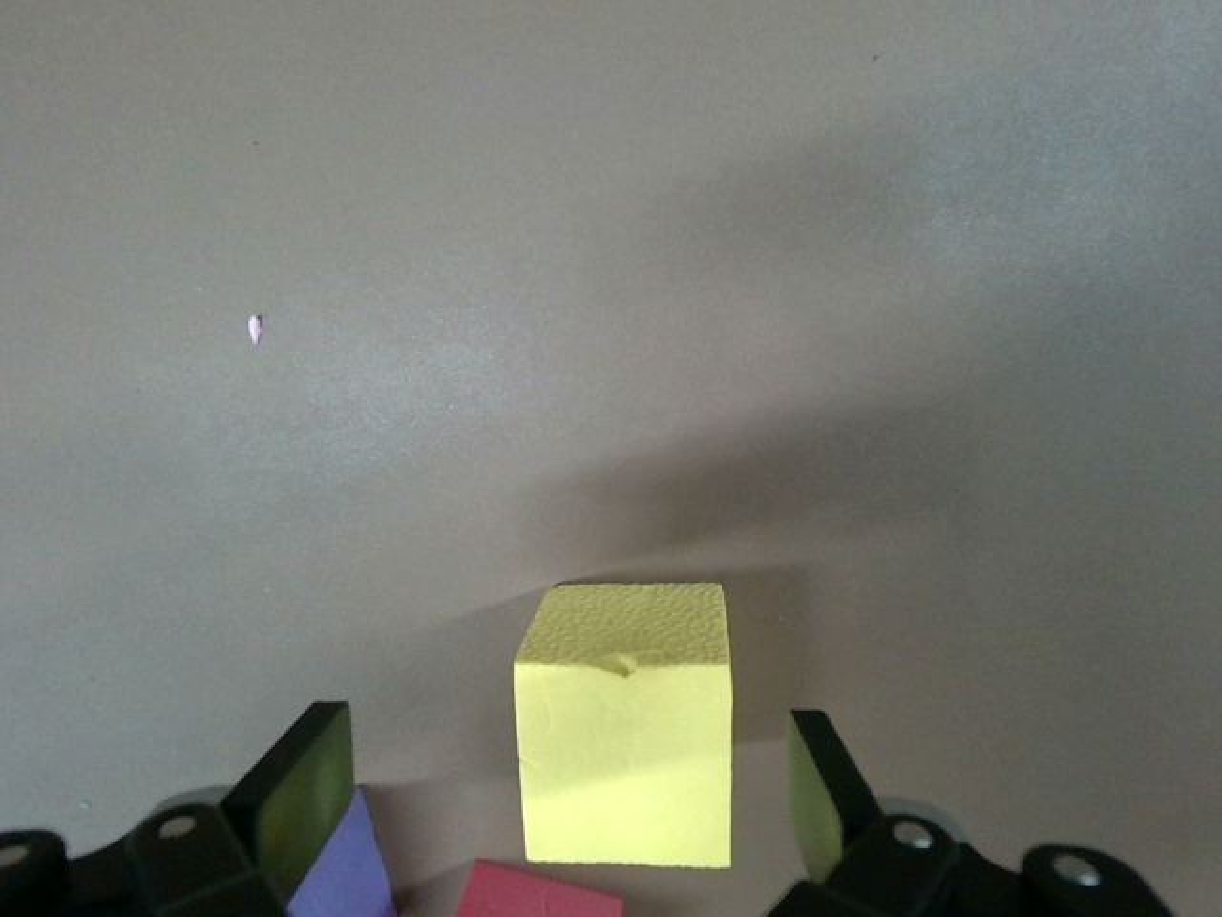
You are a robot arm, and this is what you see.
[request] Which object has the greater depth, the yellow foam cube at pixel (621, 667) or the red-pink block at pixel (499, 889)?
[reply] The red-pink block
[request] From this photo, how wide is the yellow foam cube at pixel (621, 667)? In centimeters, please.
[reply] About 5.8 cm
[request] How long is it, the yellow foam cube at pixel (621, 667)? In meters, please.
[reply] About 0.082 m
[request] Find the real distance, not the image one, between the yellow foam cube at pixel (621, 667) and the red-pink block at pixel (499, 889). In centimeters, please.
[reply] About 13.5 cm
